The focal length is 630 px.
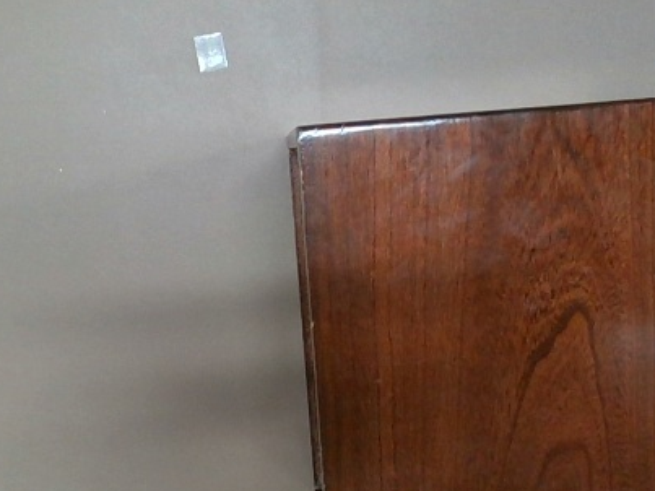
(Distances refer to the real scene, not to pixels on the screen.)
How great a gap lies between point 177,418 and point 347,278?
30.5 cm

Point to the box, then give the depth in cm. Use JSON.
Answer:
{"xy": [524, 361], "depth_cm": 38.3}

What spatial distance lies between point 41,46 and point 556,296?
1.480 feet

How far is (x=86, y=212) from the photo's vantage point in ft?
1.801

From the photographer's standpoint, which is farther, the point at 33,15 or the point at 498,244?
the point at 33,15

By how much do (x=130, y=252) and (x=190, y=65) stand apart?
0.172 meters

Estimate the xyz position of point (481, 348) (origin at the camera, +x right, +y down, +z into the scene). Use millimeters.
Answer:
(91, 61, 379)

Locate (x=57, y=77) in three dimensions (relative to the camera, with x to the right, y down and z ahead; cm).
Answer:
(-23.2, -14.5, 53.1)

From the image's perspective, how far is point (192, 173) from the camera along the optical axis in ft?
1.817

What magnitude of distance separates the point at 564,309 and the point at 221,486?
0.382m

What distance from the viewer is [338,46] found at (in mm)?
551

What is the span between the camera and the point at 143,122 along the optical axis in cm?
54.4

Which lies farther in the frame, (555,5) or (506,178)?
(555,5)

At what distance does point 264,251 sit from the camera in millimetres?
570

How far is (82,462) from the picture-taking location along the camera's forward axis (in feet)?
1.905

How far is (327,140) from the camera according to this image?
1.159ft

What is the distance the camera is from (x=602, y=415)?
39.3 centimetres
